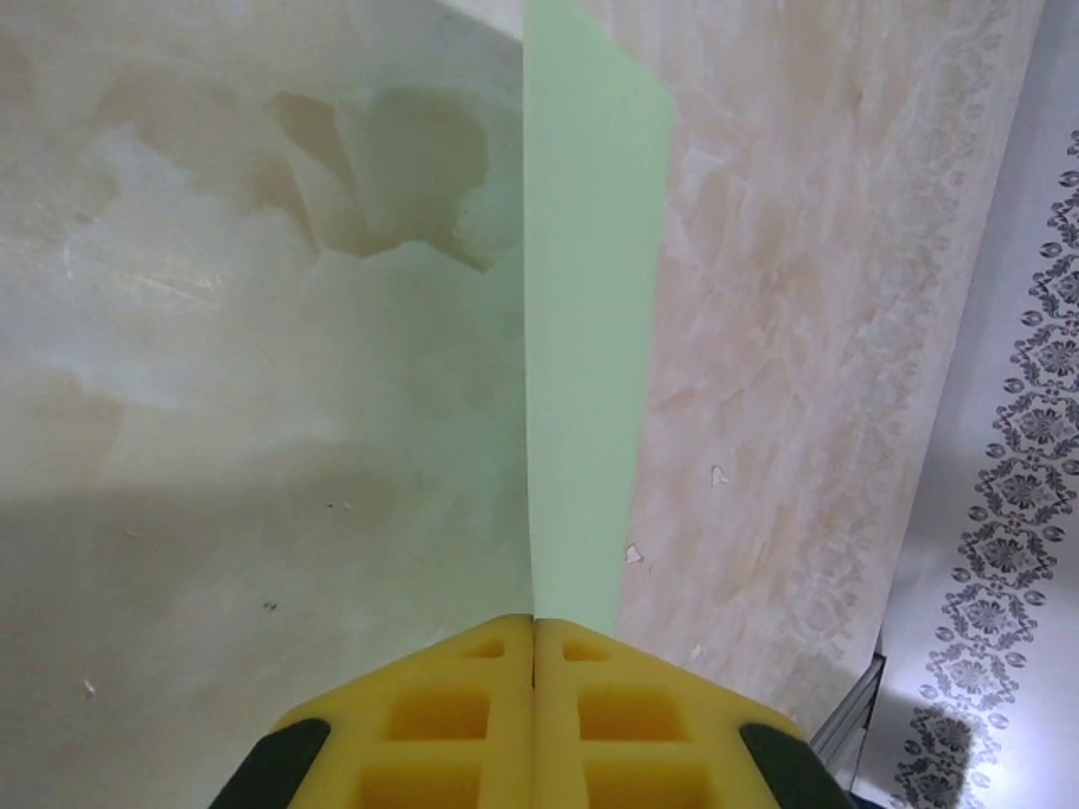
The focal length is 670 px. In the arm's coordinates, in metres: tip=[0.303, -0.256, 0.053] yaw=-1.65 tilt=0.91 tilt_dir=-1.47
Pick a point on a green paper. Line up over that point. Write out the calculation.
Green paper: pixel (597, 110)
Spot straight below the gripper: (366, 563)
Offset right in the image ≈ 0.061 m
Offset up in the image ≈ 0.078 m
Image right, in the arm's axes = (cos(yaw), sin(yaw)) = (cos(-1.65), sin(-1.65)) = (-0.079, -0.997)
Image up, in the arm's axes = (-sin(yaw), cos(yaw)) = (0.997, -0.079)
Move = offset right · image right + offset up · image up = 0.061 · (-0.079, -0.997) + 0.078 · (0.997, -0.079) = (0.073, -0.067) m
Goal = tip + move = (0.303, -0.256) + (0.073, -0.067) = (0.376, -0.323) m
Length of the move = √(0.073² + (-0.067)²) = 0.099 m
Lined up before the move (within 0.02 m)? 0.099 ≥ 0.02, so no
